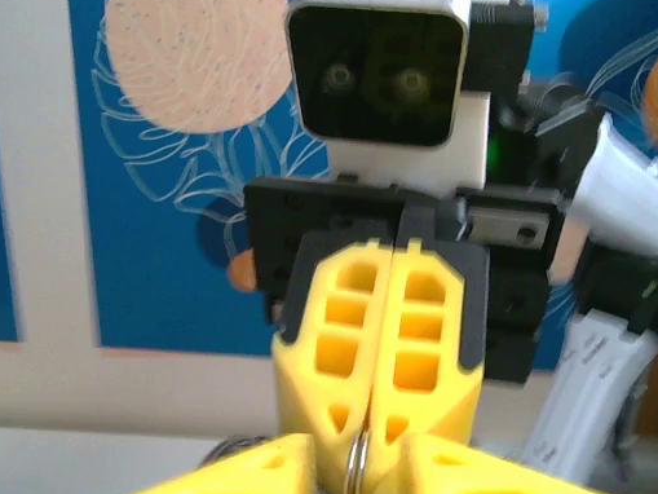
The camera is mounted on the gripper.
What's the camera's distance to point (203, 158)?
From the lens, point (203, 158) is about 26.9 inches away.
Identify the one closer to the camera: point (56, 158) or point (477, 353).
Measured from the camera, the closer of point (56, 158) and point (477, 353) is point (477, 353).
What's the z-distance of point (222, 419) from the camera?
Point (222, 419) sits 30.6 inches from the camera.
Estimate how far from the lens point (120, 263) is.
Point (120, 263) appears at a camera distance of 28.5 inches.
how far between point (203, 158) and point (62, 113)
The real-world distance between point (203, 158) and point (62, 113) is approximately 7.4 inches.
From the camera, how far is point (62, 113)?
Point (62, 113) has a depth from the camera of 26.7 inches.
Is point (88, 40) nearer than 60 inches to the camera or not?
Yes
distance point (88, 40) and point (222, 419)
The distance of point (88, 40) from point (222, 419) is about 21.8 inches.
